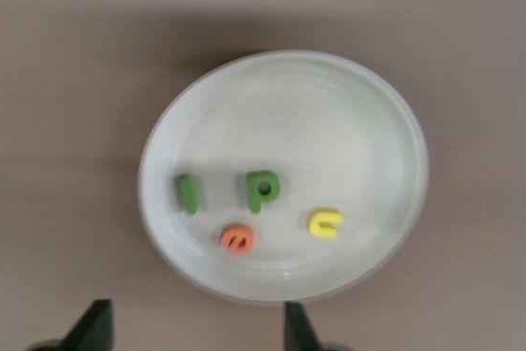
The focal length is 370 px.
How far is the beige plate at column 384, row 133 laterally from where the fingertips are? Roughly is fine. right: 0.12 m
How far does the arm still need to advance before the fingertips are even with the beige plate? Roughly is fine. 0.10 m
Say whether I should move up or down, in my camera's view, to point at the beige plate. up
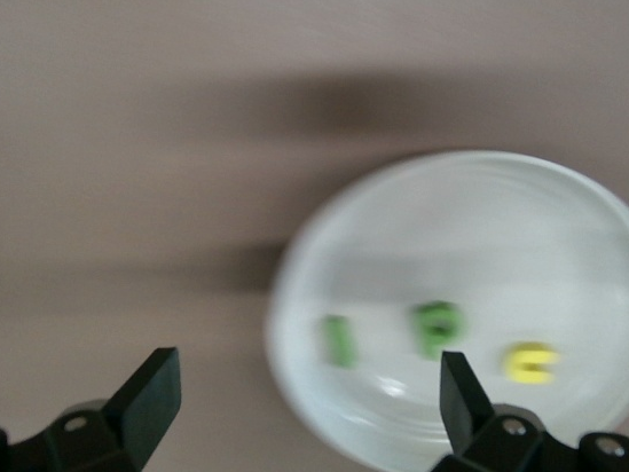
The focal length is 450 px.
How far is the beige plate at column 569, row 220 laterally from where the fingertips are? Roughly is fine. right: 0.13 m
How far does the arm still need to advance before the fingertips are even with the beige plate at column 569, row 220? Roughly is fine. 0.06 m
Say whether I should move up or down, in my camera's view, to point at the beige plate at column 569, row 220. up
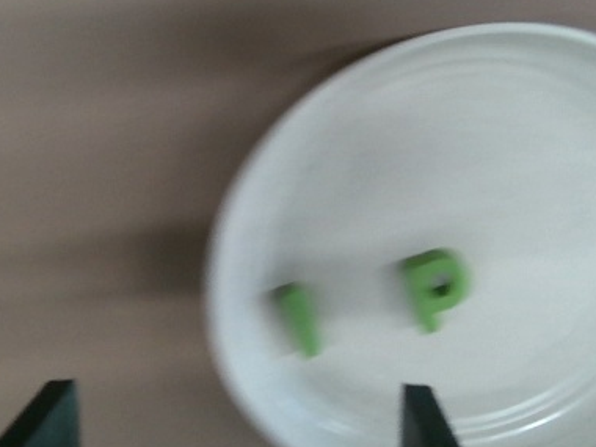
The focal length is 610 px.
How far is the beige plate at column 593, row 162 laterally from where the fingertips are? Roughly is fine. right: 0.13 m
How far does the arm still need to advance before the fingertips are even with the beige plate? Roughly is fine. 0.07 m
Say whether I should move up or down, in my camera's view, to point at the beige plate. up
